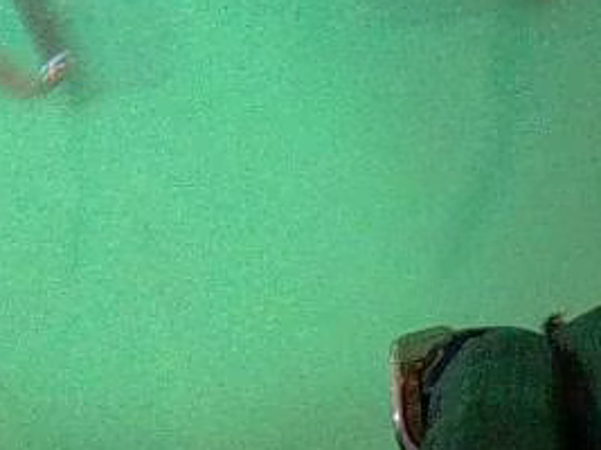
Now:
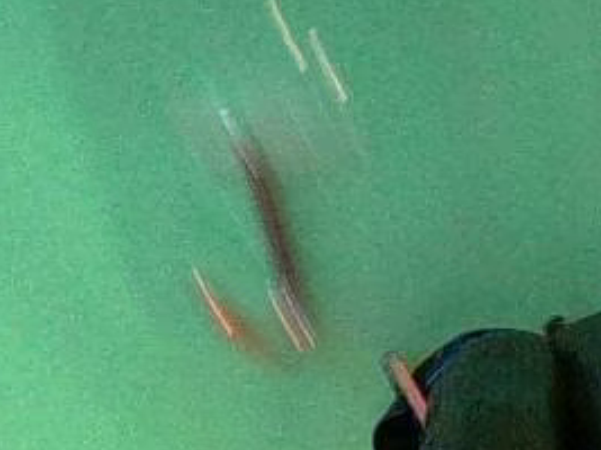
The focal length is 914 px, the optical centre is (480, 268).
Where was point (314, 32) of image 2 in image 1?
out of view
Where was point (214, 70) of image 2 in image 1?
out of view
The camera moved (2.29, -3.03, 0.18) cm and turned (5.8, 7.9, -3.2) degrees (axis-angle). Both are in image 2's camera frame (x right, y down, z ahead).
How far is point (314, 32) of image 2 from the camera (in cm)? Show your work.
In image 1: out of view, so can't triangulate
Estimated depth ≈ 10.9 cm
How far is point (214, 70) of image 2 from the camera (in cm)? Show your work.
In image 1: out of view, so can't triangulate
Estimated depth ≈ 11.4 cm
